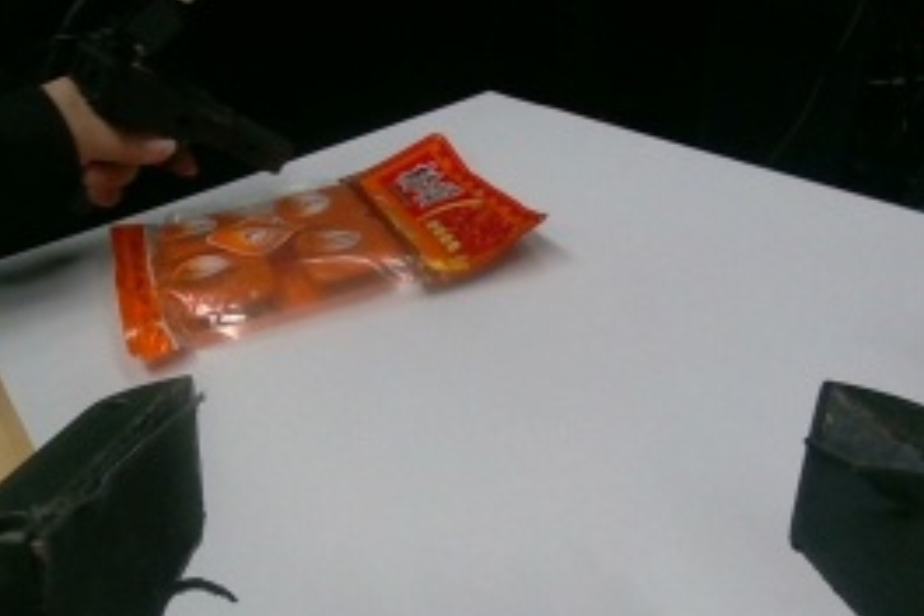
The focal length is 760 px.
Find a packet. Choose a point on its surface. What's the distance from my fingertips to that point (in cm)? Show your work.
Where the fingertips would meet: at (482, 432), depth ≈ 11.2 cm
Packet: at (229, 271), depth ≈ 45.1 cm
Ahead = object depth - fingertip depth = 45.1 - 11.2 = 33.9 cm
Right of the fingertips ≈ -12.3 cm
Down from the fingertips ≈ -7.5 cm
Distance = sqrt(ahead^2 + right^2 + down^2) = sqrt(33.9^2 + (-12.3)^2 + (-7.5)^2) = 36.8 cm
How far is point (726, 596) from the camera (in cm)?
26.6
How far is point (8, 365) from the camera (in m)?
0.44
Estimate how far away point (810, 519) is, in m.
0.09
